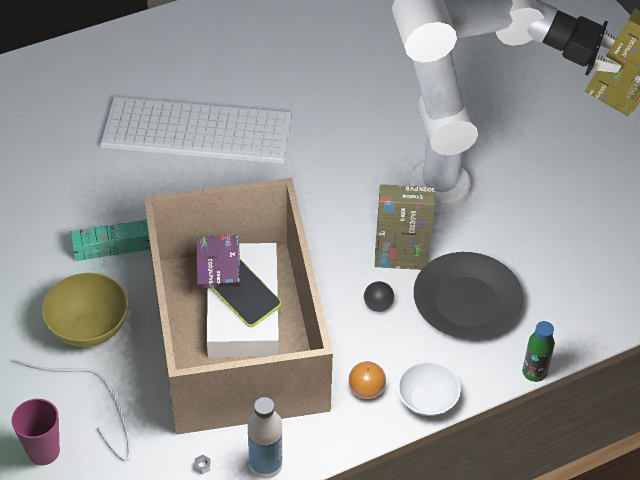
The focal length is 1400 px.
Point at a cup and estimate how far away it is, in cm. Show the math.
Position in the image: (38, 430)
Opposite edges: (34, 399), (36, 464)
Apparent size = √((36 - 34)² + (464 - 399)²) = 65 px
True size ≈ 10.9 cm
Depth = focal length × true size / apparent size = 1400 × 10.9 / 65 = 234.8 cm
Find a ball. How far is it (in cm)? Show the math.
Position in the image: (379, 296)
Opposite edges: (379, 281), (379, 311)
Apparent size = 311 - 281 = 30 px
True size ≈ 5.2 cm
Depth = focal length × true size / apparent size = 1400 × 5.2 / 30 = 242.7 cm
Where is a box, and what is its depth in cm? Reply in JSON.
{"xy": [627, 76], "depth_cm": 248.2}
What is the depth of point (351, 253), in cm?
256.4
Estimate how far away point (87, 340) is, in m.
2.358
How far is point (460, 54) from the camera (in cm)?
290.6
